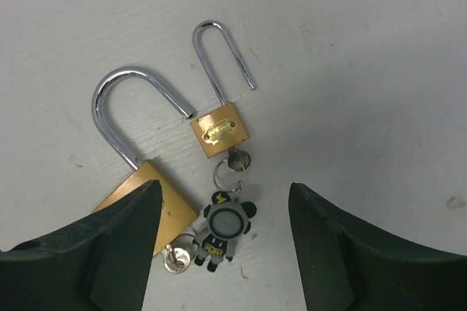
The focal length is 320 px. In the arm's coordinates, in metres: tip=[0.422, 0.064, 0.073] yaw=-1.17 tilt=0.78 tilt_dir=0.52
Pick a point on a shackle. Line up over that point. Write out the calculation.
Shackle: pixel (125, 72)
Going straight down, the gripper lands at: (236, 167)
Error right in the picture ≈ -0.073 m
Error up in the picture ≈ 0.063 m
Picture right, in the arm's axes = (cos(yaw), sin(yaw)) = (cos(-1.17), sin(-1.17)) = (0.390, -0.921)
Picture up, in the arm's axes = (-sin(yaw), cos(yaw)) = (0.921, 0.390)
Move = error right × picture right + error up × picture up = -0.073 × (0.390, -0.921) + 0.063 × (0.921, 0.390) = (0.030, 0.092) m
Target = tip + move = (0.422, 0.064) + (0.030, 0.092) = (0.452, 0.156) m
Distance to move = √(0.030² + 0.092²) = 0.097 m
Lined up to begin with (within 0.02 m)? 0.097 ≥ 0.02, so no
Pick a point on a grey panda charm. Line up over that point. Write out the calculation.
Grey panda charm: pixel (227, 215)
Going straight down, the gripper lands at: (236, 167)
Error right in the picture ≈ -0.004 m
Error up in the picture ≈ -0.028 m
Picture right, in the arm's axes = (cos(yaw), sin(yaw)) = (cos(-1.17), sin(-1.17)) = (0.390, -0.921)
Picture up, in the arm's axes = (-sin(yaw), cos(yaw)) = (0.921, 0.390)
Move = error right × picture right + error up × picture up = -0.004 × (0.390, -0.921) + (-0.028) × (0.921, 0.390) = (-0.027, -0.007) m
Target = tip + move = (0.422, 0.064) + (-0.027, -0.007) = (0.395, 0.057) m
Distance to move = √((-0.027)² + (-0.007)²) = 0.028 m
Lined up to begin with (within 0.02 m)? 0.028 ≥ 0.02, so no
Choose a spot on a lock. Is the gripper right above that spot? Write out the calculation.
Lock: pixel (179, 215)
Going straight down, the gripper lands at: (236, 167)
Error right in the picture ≈ -0.036 m
Error up in the picture ≈ -0.030 m
Picture right, in the arm's axes = (cos(yaw), sin(yaw)) = (cos(-1.17), sin(-1.17)) = (0.390, -0.921)
Picture up, in the arm's axes = (-sin(yaw), cos(yaw)) = (0.921, 0.390)
Move = error right × picture right + error up × picture up = -0.036 × (0.390, -0.921) + (-0.030) × (0.921, 0.390) = (-0.042, 0.021) m
Target = tip + move = (0.422, 0.064) + (-0.042, 0.021) = (0.380, 0.085) m
Distance to move = √((-0.042)² + 0.021²) = 0.047 m
Lined up (within 0.02 m)? 0.047 ≥ 0.02, so no
